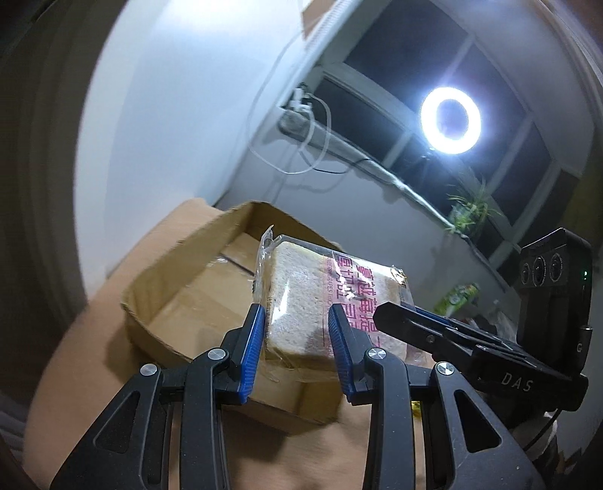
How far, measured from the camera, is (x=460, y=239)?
0.82 m

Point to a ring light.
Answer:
(450,121)

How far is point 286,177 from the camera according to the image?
73.6 centimetres

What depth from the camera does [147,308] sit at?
0.15m

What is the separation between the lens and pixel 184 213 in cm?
32.8

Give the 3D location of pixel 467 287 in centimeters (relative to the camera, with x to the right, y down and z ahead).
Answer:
(85.0, 18.3, 91.8)

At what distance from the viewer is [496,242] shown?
1.64 m

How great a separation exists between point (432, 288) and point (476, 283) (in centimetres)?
30.4

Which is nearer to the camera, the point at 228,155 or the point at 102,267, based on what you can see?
the point at 102,267

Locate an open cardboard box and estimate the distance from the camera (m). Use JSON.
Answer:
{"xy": [181, 298], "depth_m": 0.205}

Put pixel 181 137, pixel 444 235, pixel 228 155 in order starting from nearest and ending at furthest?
pixel 181 137, pixel 228 155, pixel 444 235

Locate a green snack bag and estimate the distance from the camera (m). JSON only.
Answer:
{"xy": [458, 298], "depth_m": 0.918}

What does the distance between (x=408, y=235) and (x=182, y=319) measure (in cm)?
84.2

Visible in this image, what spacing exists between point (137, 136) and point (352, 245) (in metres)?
0.80

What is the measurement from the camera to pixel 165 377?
6.3 centimetres

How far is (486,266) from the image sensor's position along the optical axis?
895 mm

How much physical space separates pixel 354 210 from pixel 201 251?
651 mm

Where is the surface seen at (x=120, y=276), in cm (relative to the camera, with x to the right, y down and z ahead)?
(-18.1, 2.7, 18.6)

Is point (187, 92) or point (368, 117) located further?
point (368, 117)

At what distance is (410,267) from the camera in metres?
0.90
